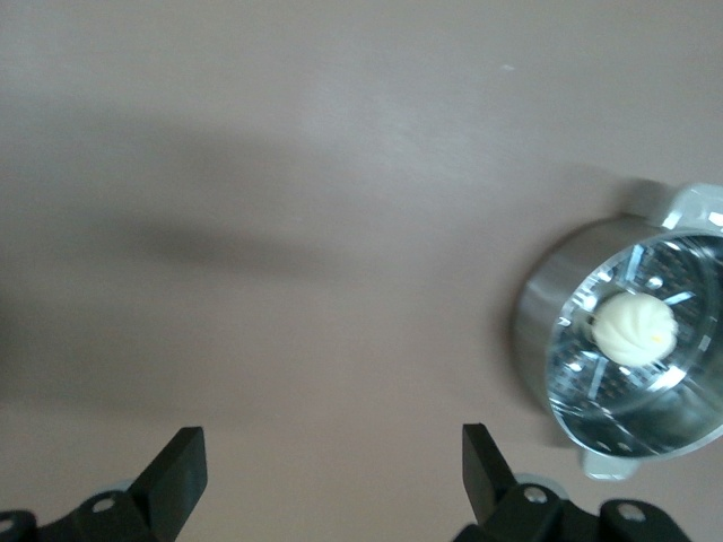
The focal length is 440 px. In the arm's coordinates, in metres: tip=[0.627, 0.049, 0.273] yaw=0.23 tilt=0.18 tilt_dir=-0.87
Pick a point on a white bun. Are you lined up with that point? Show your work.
White bun: at (637, 326)
Going straight down, the gripper lands at: (326, 258)
Offset right in the picture ≈ 0.311 m
Offset up in the picture ≈ -0.075 m
Picture right, in the arm's axes = (cos(yaw), sin(yaw)) = (cos(0.23), sin(0.23)) = (0.974, 0.228)
Picture up, in the arm's axes = (-sin(yaw), cos(yaw)) = (-0.228, 0.974)
Move = offset right × picture right + offset up × picture up = 0.311 × (0.974, 0.228) + (-0.075) × (-0.228, 0.974) = (0.320, -0.002) m
Target = tip + move = (0.627, 0.049) + (0.320, -0.002) = (0.947, 0.047) m
Length of the move = √(0.320² + (-0.002)²) = 0.320 m
Lined up (within 0.02 m)? 0.320 ≥ 0.02, so no
